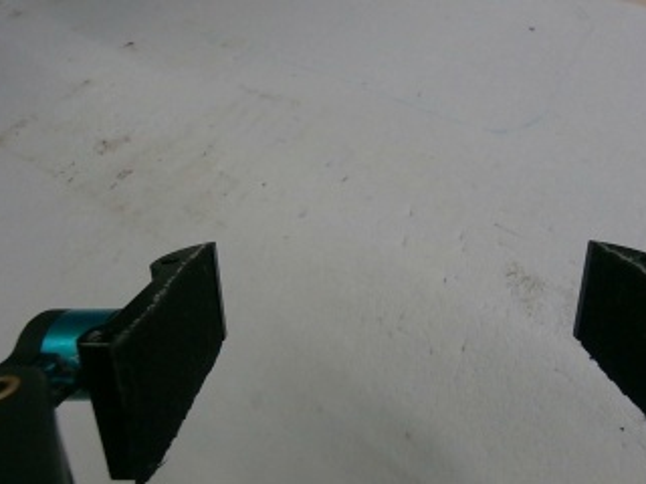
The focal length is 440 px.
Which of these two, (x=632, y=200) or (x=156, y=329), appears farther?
(x=632, y=200)

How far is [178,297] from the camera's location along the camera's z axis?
0.082m

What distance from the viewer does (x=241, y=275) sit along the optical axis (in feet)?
0.693

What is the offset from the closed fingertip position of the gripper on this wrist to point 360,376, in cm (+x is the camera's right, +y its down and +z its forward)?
(-0.1, 4.6, 6.6)

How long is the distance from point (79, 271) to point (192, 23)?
0.759ft

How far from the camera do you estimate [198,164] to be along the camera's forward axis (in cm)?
25.8

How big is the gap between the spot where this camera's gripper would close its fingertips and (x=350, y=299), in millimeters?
89

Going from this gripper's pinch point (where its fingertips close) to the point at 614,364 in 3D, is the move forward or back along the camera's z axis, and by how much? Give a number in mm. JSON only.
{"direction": "back", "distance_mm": 27}

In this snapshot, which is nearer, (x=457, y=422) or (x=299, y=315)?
(x=457, y=422)

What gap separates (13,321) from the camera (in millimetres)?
208

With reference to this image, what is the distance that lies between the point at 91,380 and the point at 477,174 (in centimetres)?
21.4

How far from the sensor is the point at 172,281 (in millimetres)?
81

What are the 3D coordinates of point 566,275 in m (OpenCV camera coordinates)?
(0.113, 0.015, 0.195)

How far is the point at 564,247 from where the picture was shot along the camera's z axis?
0.667ft

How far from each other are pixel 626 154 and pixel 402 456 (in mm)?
206

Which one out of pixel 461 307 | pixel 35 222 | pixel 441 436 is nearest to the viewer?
pixel 441 436

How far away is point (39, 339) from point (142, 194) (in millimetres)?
184

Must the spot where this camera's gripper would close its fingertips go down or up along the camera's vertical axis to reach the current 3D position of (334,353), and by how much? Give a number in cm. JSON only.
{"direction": "down", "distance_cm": 3.9}

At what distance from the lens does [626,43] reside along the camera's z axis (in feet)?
0.964

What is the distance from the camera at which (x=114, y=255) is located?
225mm

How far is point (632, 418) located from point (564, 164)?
13.5 cm

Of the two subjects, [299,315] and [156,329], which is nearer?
[156,329]

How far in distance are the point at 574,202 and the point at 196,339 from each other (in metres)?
0.206

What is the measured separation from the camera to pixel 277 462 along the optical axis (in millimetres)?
162

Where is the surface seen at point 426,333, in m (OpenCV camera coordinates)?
(0.045, 0.039, 0.185)

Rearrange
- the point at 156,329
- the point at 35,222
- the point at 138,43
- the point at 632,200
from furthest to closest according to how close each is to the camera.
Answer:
the point at 138,43, the point at 35,222, the point at 632,200, the point at 156,329

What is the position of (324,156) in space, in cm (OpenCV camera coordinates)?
(0.1, -4.9, 25.3)
